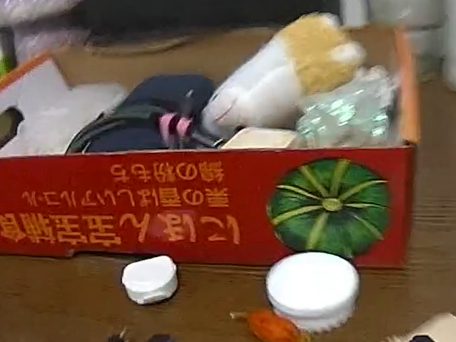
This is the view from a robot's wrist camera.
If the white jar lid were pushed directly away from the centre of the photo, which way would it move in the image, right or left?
right
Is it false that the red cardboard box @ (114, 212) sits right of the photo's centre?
yes
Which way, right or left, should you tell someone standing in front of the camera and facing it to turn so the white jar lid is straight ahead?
left
